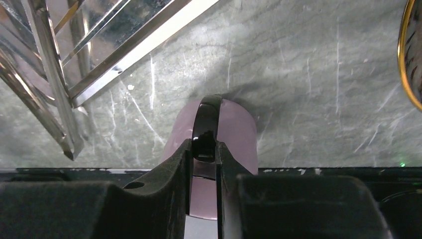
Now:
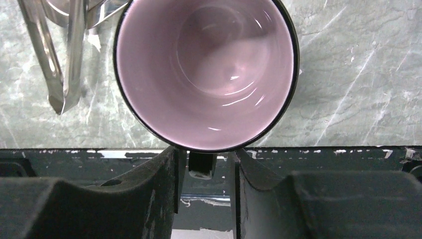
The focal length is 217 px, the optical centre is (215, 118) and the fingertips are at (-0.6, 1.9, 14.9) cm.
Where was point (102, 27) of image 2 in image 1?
[84, 103]
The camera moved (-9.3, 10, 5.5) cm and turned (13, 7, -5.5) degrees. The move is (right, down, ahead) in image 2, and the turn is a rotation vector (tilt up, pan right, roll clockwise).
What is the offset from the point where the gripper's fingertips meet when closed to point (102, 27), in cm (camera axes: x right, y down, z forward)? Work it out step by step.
Same point in image 1: (84, 103)
Lens distortion: small
Corrected for the turn = (84, 103) rotated by (-13, -7, 5.5) degrees = (44, 138)
Disparity in y = 138 - 27 = 111 px
Pixels from centre = 138 - 118 = 20 px
Depth = (focal length * move down - pixels from centre * move ahead) / disparity = (217 * 10 - 20 * 5.5) / 111 = (2170 - 110) / 111 = 2060 / 111 = 18.6 cm
Right of the camera ~ -9.8 cm
Down from the camera ~ -7.9 cm
Offset = (right, down, depth) - fingertips = (-9.8, -7.9, 18.6) - (-0.6, 1.9, 14.9) = (-9.2, -9.8, 3.7) cm
Between the fingers? no
